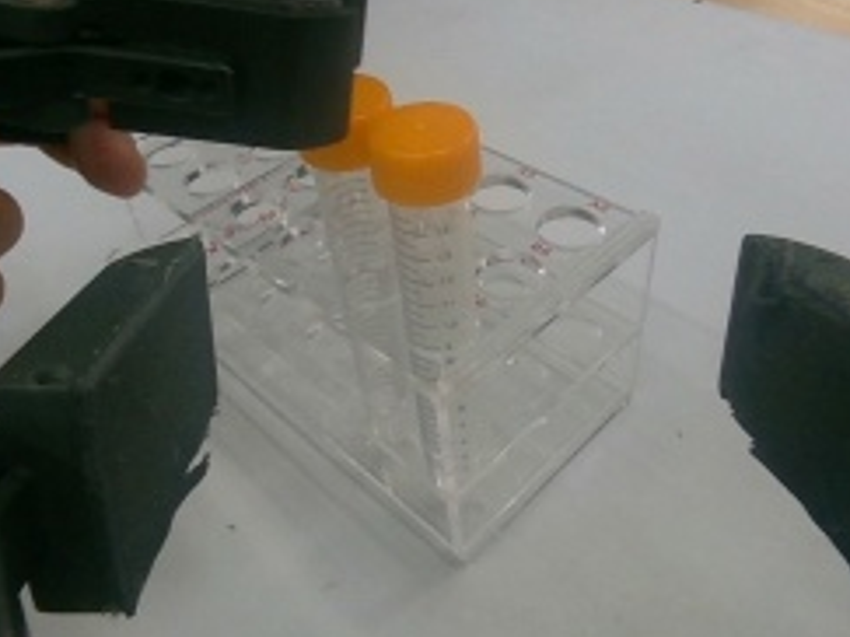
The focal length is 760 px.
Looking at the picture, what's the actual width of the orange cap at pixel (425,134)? About 1.9 cm
